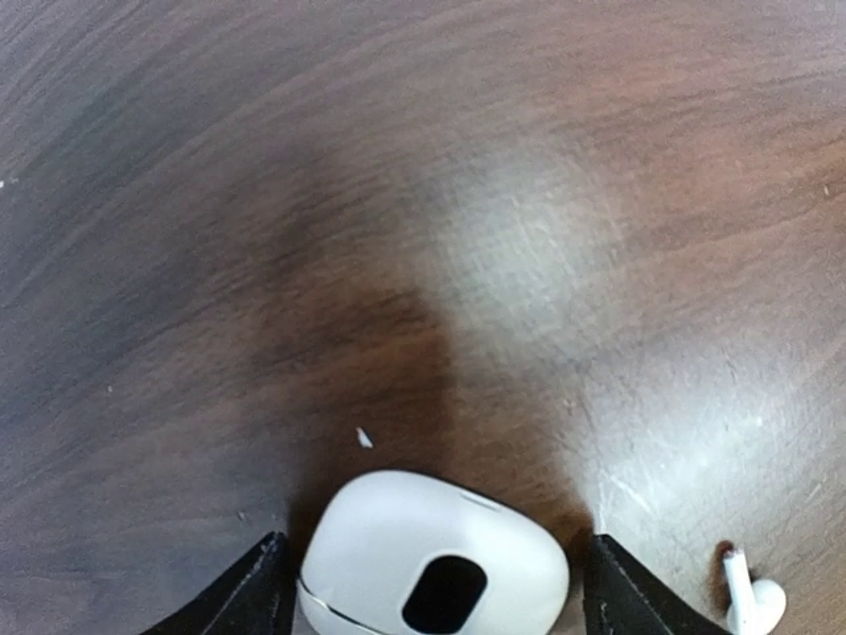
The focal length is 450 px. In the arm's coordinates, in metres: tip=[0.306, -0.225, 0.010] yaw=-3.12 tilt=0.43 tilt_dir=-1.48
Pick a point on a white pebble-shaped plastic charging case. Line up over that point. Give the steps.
White pebble-shaped plastic charging case: at (434, 569)
Where the gripper would land: (439, 561)
Offset right in the image ≈ 0.000 m
Offset up in the image ≈ 0.010 m
Image right, in the arm's axes = (cos(yaw), sin(yaw)) = (cos(-3.12), sin(-3.12)) = (-1.000, -0.022)
Image up, in the arm's axes = (-sin(yaw), cos(yaw)) = (0.022, -1.000)
Move = offset right * image right + offset up * image up = 0.000 * (-1.000, -0.022) + 0.010 * (0.022, -1.000) = (0.000, -0.010) m
New position = tip + move = (0.306, -0.225) + (0.000, -0.010) = (0.306, -0.235) m
Length of the move = sqrt(0.000^2 + (-0.010)^2) = 0.010 m
Lined up already (within 0.02 m)? 0.010 < 0.02, so yes
